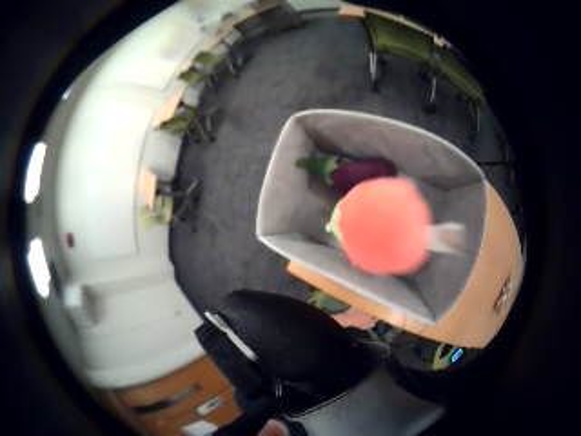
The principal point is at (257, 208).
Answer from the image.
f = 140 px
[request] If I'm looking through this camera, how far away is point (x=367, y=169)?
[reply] The camera's distance to point (x=367, y=169) comes out to 0.23 metres.
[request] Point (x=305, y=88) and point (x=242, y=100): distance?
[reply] Taking depth into account, point (x=305, y=88) and point (x=242, y=100) are 0.89 metres apart.
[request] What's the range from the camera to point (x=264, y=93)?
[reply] In this image, the depth of point (x=264, y=93) is roughly 1.43 metres.
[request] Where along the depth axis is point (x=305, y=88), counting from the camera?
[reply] Measured from the camera, point (x=305, y=88) is 1.15 metres away.
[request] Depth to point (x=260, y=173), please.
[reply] The distance from the camera to point (x=260, y=173) is 1.41 metres.
